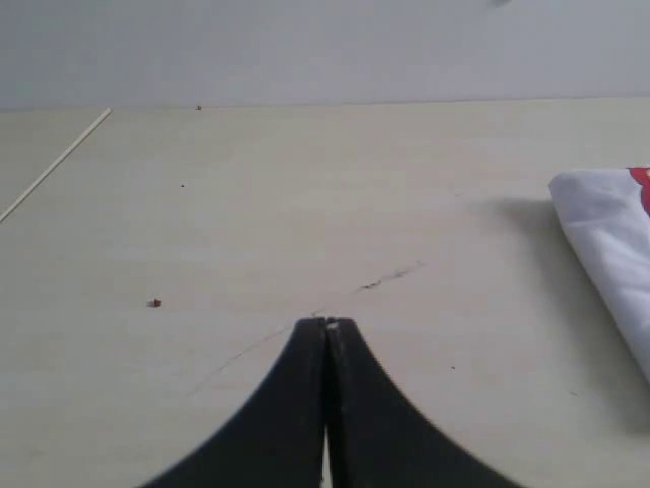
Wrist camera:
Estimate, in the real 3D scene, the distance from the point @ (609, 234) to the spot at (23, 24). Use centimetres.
approx. 69.7 cm
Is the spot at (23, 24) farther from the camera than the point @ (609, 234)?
yes
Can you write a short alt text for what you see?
A gripper points over a pale, marked surface with a thin stick on the left and white and red fabric on the right.
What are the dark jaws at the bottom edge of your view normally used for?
Gripping and picking up objects
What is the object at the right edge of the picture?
It is a piece of white fabric with a red area on it.
